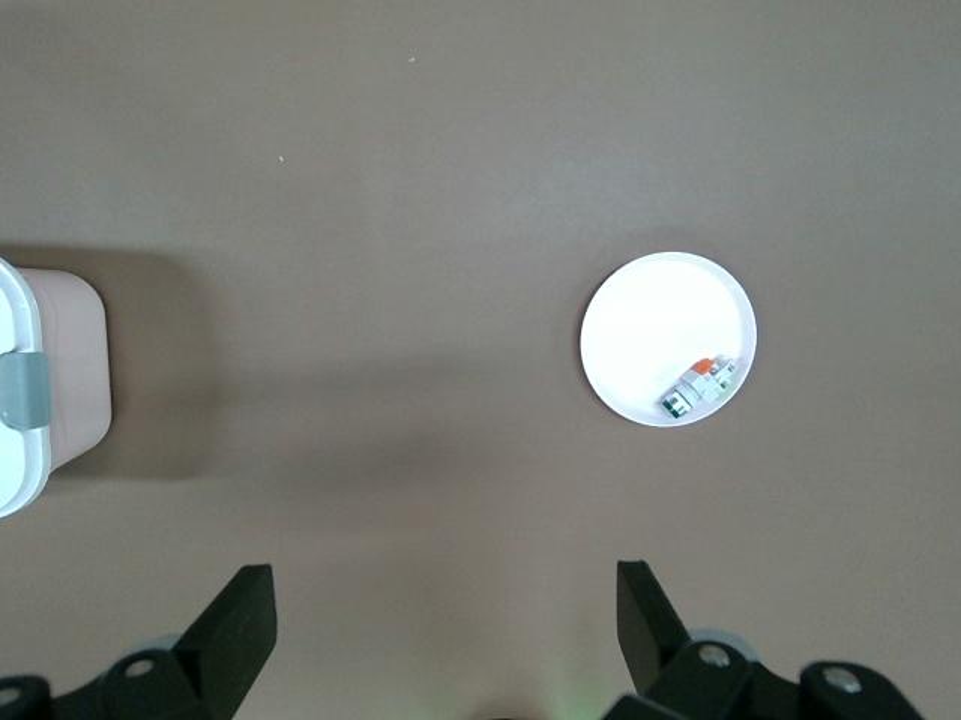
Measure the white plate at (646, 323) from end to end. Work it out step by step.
True span ≈ 19.0 cm
Edges: (578, 339), (757, 339)
Span in the image = 757 - 578 = 179 px
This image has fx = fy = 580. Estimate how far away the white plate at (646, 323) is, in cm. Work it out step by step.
Distance from the camera = focal length * true span / span in the image = 580 * 19.0 / 179 = 61.6 cm
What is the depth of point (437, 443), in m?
0.64
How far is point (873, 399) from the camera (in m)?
0.64
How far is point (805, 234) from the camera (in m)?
0.61
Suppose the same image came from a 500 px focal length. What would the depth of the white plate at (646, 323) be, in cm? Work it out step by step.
Distance from the camera = focal length * true span / span in the image = 500 * 19.0 / 179 = 53.1 cm
